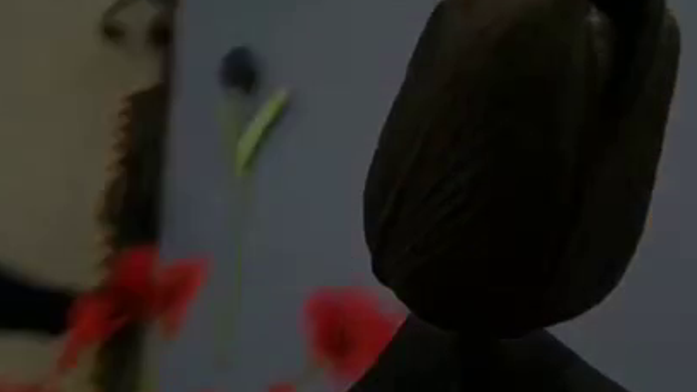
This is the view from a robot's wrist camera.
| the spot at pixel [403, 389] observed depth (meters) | 0.06 |
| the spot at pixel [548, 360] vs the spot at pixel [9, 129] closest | spot at pixel [548, 360] |
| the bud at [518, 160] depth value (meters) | 0.07 |
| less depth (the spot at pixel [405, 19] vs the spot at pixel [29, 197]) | spot at pixel [405, 19] |
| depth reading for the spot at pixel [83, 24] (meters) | 2.13 |
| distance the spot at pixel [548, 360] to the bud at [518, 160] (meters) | 0.03 |
